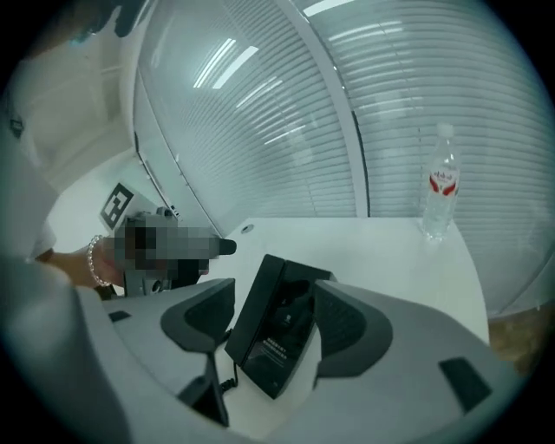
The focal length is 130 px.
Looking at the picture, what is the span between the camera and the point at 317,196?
0.456 metres

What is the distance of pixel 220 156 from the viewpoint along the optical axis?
0.572 meters

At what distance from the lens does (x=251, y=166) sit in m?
0.522

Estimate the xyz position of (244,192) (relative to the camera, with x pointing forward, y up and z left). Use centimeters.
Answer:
(64.1, 13.3, 16.5)

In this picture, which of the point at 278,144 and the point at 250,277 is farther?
the point at 278,144

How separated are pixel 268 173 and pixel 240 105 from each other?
0.903 feet

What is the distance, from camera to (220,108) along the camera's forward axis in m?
0.409

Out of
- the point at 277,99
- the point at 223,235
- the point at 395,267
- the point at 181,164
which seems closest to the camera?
the point at 395,267

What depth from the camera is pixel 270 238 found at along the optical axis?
463mm

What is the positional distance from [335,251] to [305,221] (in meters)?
0.173

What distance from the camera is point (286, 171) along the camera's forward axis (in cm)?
45.9

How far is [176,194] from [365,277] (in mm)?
1350

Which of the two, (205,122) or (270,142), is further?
(205,122)

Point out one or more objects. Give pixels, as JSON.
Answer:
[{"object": "telephone", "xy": [278, 334]}]

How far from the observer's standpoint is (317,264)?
30.9cm

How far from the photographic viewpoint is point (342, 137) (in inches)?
11.92

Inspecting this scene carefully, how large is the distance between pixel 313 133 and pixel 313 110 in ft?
0.219

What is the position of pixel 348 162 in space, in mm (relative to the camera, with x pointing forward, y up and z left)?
(337, 165, -204)
